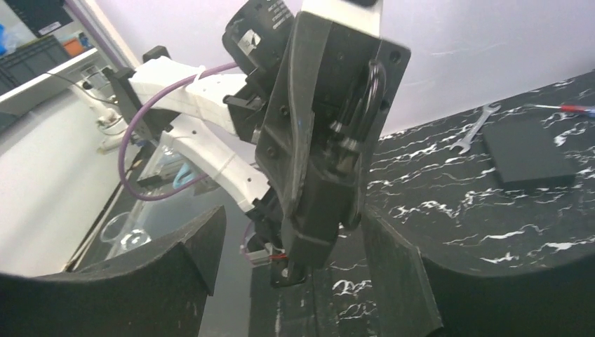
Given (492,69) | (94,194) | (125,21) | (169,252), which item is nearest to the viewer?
(169,252)

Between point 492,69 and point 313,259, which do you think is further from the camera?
point 492,69

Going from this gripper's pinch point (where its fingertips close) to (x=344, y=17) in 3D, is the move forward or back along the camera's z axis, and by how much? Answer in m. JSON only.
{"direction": "forward", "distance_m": 0.041}

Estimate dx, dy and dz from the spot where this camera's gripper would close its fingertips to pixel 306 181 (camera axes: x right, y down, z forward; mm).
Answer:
(12, -13, 1)

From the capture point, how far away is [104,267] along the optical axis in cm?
7.7

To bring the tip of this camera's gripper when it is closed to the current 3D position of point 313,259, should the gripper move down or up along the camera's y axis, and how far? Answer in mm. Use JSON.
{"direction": "down", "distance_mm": 26}

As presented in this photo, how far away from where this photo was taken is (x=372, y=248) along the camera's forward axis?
0.413ft

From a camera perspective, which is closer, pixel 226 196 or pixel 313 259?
pixel 313 259

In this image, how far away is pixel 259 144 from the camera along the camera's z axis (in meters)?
0.207

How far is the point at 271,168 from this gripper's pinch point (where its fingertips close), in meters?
0.049

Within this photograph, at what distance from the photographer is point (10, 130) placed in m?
1.997

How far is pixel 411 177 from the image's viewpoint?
635mm

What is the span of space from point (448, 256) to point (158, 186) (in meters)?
1.065

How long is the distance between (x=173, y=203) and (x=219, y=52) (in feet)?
1.530

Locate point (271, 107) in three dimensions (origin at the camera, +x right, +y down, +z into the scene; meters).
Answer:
(-0.017, -0.043, 0.201)

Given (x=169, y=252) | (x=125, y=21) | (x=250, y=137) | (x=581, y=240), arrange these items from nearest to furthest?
(x=169, y=252) < (x=250, y=137) < (x=581, y=240) < (x=125, y=21)

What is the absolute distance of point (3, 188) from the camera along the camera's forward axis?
1866 millimetres

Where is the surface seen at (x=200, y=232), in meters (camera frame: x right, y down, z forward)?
(-0.035, 0.021, 0.108)

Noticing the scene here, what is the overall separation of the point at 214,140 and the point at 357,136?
40.8cm

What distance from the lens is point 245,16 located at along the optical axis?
10.14 inches

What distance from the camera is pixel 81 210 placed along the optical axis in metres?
2.286

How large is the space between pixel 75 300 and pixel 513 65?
90.3 centimetres

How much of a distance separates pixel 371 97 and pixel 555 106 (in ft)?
2.336

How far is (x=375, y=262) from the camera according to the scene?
0.123 m

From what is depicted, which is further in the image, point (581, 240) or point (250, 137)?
point (581, 240)

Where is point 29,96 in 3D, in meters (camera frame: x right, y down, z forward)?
(-0.686, -0.192, 0.769)

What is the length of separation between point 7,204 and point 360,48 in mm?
2494
